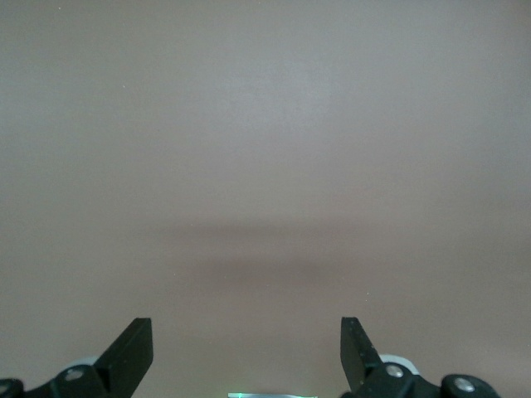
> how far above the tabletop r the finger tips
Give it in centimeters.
45.9 centimeters
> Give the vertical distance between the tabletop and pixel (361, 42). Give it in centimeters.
0.0 centimeters
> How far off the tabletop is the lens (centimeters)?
61.1 centimeters
